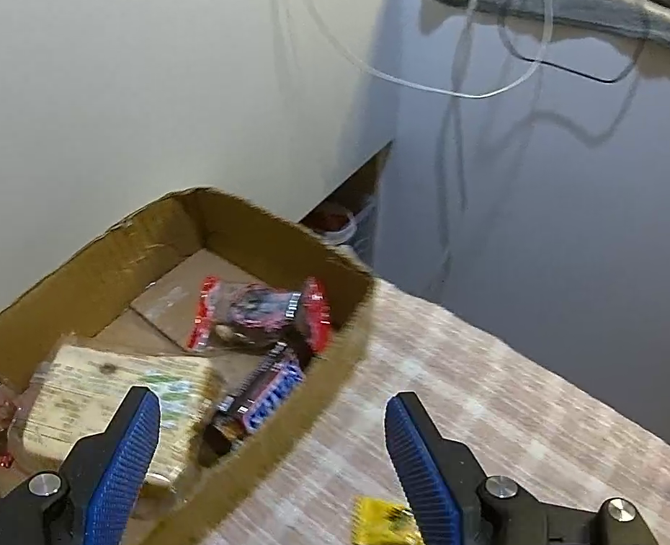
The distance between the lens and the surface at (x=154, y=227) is 30.0 cm.
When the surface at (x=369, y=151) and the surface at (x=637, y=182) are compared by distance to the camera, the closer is the surface at (x=637, y=182).
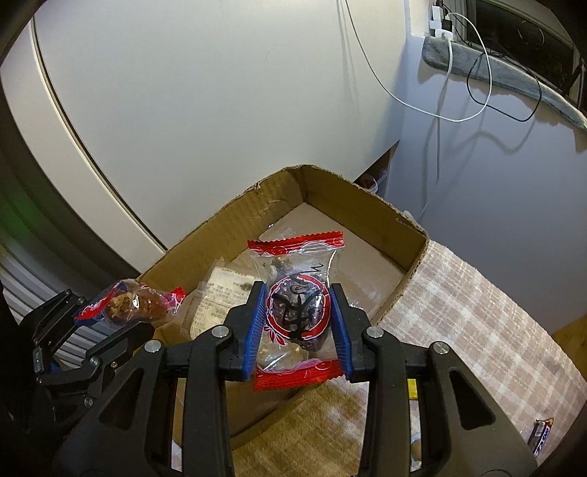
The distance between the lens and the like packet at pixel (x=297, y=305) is 10.0 cm.
